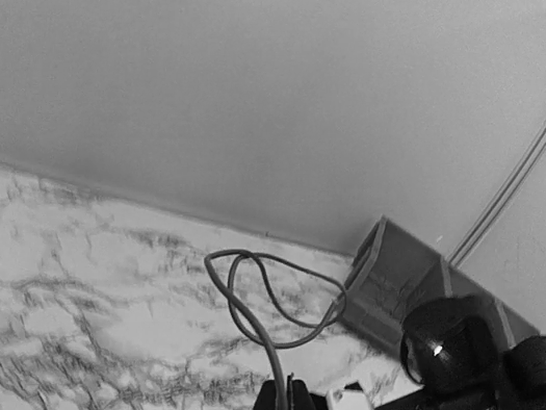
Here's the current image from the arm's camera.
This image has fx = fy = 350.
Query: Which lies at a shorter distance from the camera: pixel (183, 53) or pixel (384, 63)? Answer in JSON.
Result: {"value": "pixel (183, 53)"}
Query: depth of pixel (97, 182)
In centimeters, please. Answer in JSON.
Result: {"value_cm": 51.3}
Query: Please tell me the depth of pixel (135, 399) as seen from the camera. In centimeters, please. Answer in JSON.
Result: {"value_cm": 27.4}
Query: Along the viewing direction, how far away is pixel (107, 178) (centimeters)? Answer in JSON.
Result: {"value_cm": 51.7}
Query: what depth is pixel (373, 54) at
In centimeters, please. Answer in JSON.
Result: {"value_cm": 50.8}
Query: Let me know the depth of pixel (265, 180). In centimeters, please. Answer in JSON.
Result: {"value_cm": 59.3}
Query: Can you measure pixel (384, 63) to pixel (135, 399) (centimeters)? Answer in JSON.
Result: {"value_cm": 56.7}
